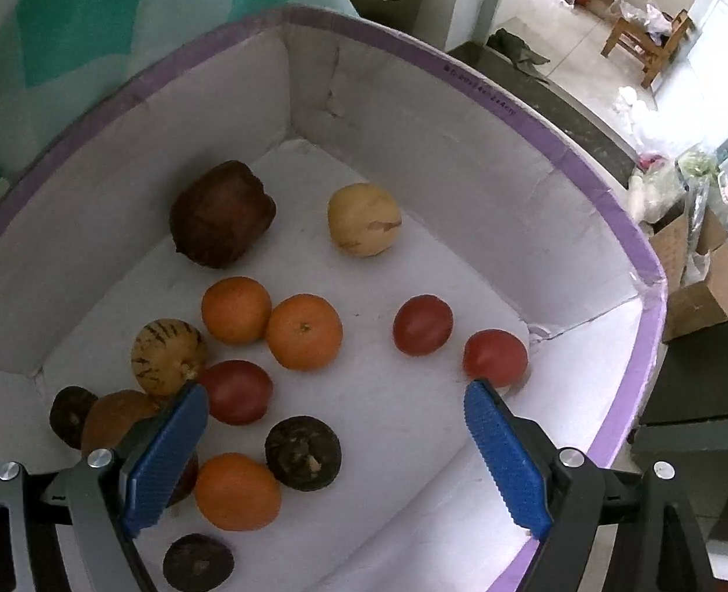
Depth of the orange at (x=237, y=491) from the viewer, in inches? A rough figure will do.
6 inches
How far into the scene is the striped yellow fruit at (x=167, y=356), counting from the camera, in inches? A rough figure will do.
6 inches
What is the true 3D distance from point (x=98, y=433) to the orange at (x=237, y=491), in inches? A rough figure will do.
3 inches
Tell which is farther away: point (x=184, y=568) or point (x=314, y=58).
Point (x=314, y=58)
What is the distance between the camera and point (x=443, y=466), in inches? A rough figure will do.
7 inches
At what distance from the camera does point (x=189, y=167) appear, in inches? A rough figure will do.
8 inches
Kindly provide the distance between the striped yellow fruit at (x=167, y=356) and point (x=443, y=466). Report lengths in inches. A rough figure will do.
6 inches
Which is the closer of the two, point (x=556, y=69) or point (x=573, y=321)?
Point (x=573, y=321)
